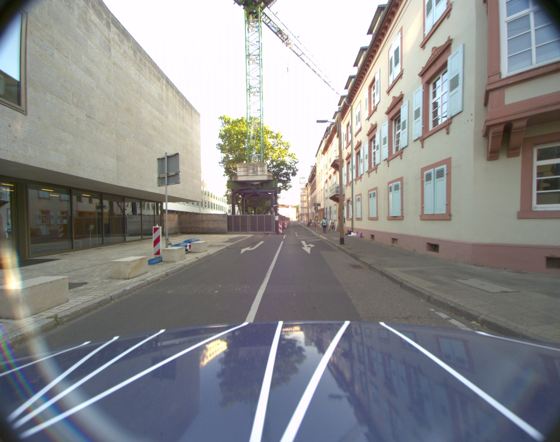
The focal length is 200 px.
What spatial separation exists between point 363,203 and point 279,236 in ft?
26.7

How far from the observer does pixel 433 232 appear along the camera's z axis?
23.1ft

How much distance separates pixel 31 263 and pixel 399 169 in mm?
15121

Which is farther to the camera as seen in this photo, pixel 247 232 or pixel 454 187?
pixel 247 232

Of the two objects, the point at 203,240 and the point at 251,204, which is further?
the point at 251,204

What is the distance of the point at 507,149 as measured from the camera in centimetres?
494

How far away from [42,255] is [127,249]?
308cm

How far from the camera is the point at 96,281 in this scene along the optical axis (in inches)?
209

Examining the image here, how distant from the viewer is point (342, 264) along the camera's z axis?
734cm

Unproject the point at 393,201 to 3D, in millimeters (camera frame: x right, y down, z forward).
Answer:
(5383, -1060, 9449)

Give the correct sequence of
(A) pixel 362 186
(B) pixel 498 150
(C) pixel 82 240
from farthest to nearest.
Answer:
(C) pixel 82 240, (A) pixel 362 186, (B) pixel 498 150

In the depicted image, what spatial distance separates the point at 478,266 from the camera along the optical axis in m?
5.33

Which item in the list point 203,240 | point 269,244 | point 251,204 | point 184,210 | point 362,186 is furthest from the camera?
point 251,204

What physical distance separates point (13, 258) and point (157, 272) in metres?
7.94

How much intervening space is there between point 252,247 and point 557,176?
1300cm

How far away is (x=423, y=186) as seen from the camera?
24.3ft

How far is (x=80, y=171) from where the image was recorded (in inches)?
276

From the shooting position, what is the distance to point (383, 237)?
35.5 ft

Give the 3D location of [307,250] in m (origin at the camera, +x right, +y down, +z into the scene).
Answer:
(1.37, 1.44, 10.24)

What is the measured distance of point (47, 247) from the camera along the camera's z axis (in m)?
12.4

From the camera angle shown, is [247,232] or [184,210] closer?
[247,232]

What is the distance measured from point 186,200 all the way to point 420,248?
14569mm

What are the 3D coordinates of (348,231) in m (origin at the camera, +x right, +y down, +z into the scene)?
(6.04, 0.69, 17.58)
